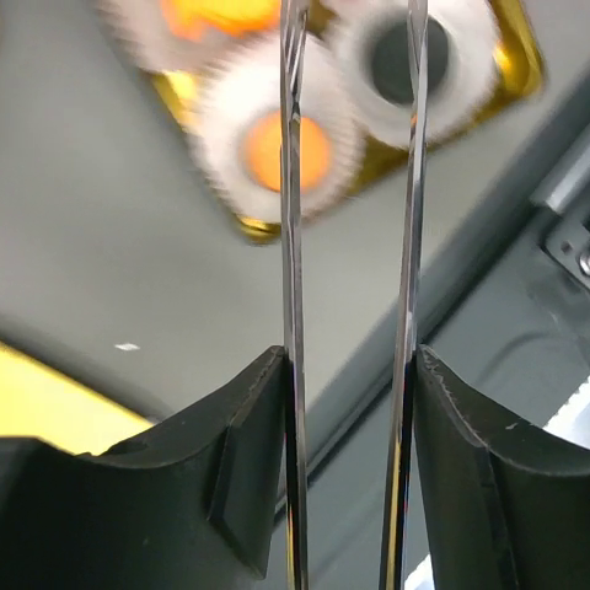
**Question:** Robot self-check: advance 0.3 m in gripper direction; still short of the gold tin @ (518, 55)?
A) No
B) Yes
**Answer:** A)

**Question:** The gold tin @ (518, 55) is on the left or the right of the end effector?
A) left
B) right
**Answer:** B)

